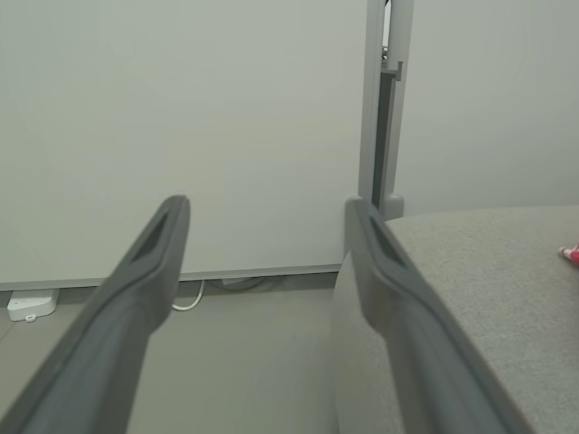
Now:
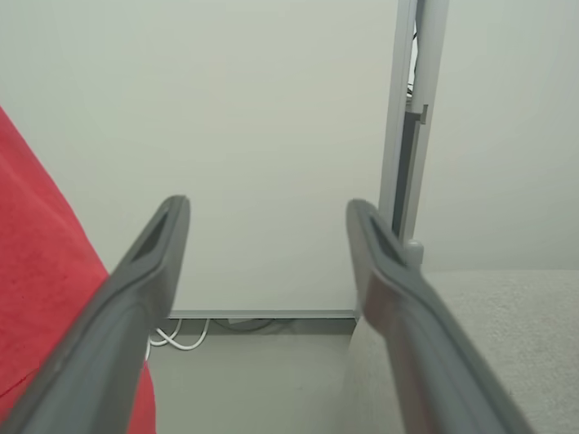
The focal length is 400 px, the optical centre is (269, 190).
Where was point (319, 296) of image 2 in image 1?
[308, 253]
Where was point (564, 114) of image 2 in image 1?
[532, 65]
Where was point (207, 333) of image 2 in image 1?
[203, 294]
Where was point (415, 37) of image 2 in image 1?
[388, 0]
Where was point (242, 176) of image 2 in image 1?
[228, 140]
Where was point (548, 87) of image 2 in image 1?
[516, 38]
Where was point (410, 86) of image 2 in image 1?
[385, 48]
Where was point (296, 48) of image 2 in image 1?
[273, 11]
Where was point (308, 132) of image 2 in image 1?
[288, 94]
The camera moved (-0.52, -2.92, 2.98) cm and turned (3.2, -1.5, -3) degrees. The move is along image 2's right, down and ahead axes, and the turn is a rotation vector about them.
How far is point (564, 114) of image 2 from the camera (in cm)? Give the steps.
Same point in image 1: (532, 65)
Lens distortion: too large to triangulate
Depth: about 66.8 cm
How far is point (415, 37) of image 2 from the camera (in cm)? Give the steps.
Same point in image 1: (388, 0)
Lens distortion: small
Corrected for the turn = (388, 0) rotated by (-3.2, 1.5, 3) degrees = (406, 32)
Shift in x = 406 - 415 = -9 px, too small to triangulate
Depth: about 64.6 cm
